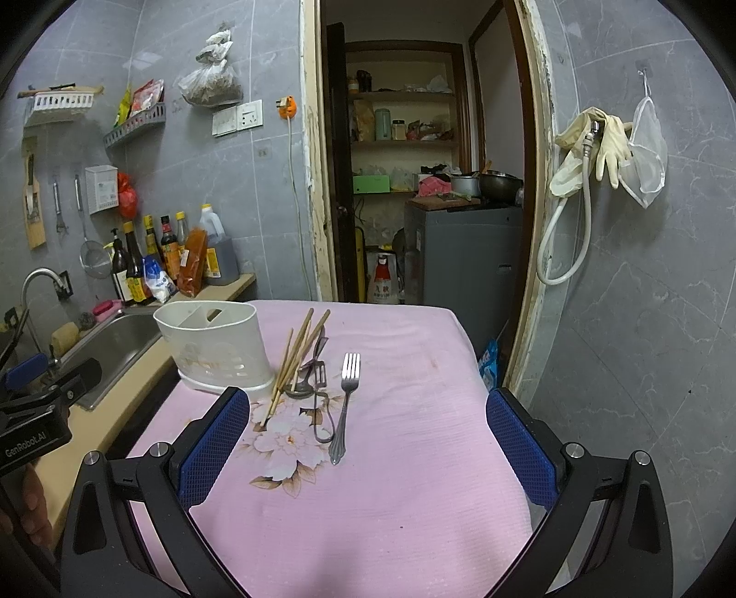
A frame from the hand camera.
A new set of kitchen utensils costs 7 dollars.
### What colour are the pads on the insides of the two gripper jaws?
The pads on the gripper jaws are blue.

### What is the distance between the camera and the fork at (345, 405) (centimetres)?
I'd say 36 centimetres.

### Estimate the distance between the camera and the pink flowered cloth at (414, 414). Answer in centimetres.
Estimated at 33 centimetres.

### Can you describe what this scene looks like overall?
It is a kitchen with grey tiled walls, a sink and bottles on the left, and a cloth-covered table in the middle with utensils lying on it. An open doorway at the back leads to an area with cluttered shelves and a large grey appliance. Two gripper jaws reach in from the bottom of the view.

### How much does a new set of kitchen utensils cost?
A new set of kitchen utensils costs 7 dollars.

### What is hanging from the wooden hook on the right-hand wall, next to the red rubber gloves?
The gloves are cream, not red.

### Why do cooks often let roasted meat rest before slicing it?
Resting helps the meat hold on to more of its juices when it is cut.

